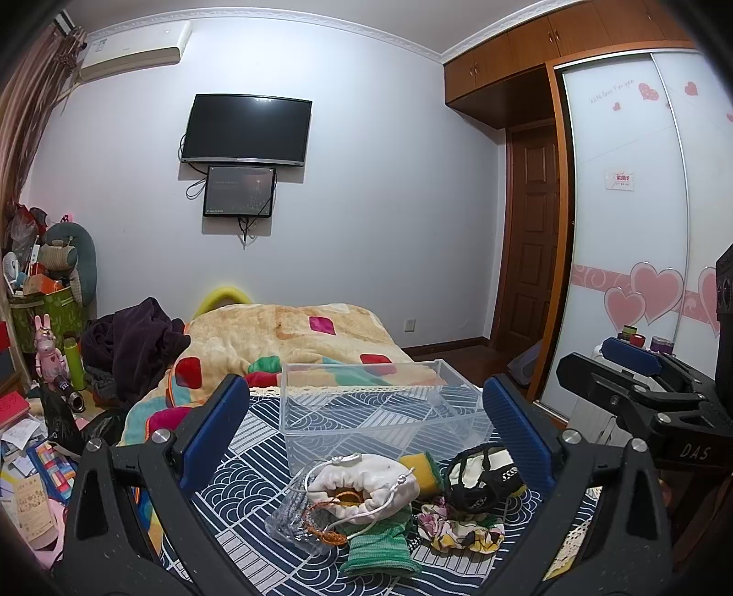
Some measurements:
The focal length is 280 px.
Which is nearer in depth, the patchwork blanket at <293, 339> or point <356, 68>?
Answer:
The patchwork blanket at <293, 339> is in front.
Guess how far the blue patterned cloth at <257, 463> is from the lens. [mm] Roughly is fine.
Answer:
Approximately 262 mm.
Please report the distance between the lens and the white drawstring pouch at <361, 483>. [mm] Roughly is fine.
Answer:
It's roughly 185 mm from the lens.
how far point <583, 207> from the blue patterned cloth at <257, 463>
[mm] Roughly is fine.
Answer:
roughly 1525 mm
Camera distance of the floral scrunchie at <458, 527>, in mm? Roughly is fine.
Answer:
Its depth is about 179 mm.
How far is point <127, 303> from me, looking through this camera, in mm? Roughly is fine.
Answer:
I'd say 1208 mm.
what is distance of point <233, 344> to the camera
[mm] Roughly is fine.
Answer:
Looks like 731 mm.
distance the patchwork blanket at <293, 339> and the floral scrunchie at <458, 527>
[mm] Roughly is fine.
Answer:
680 mm or so.
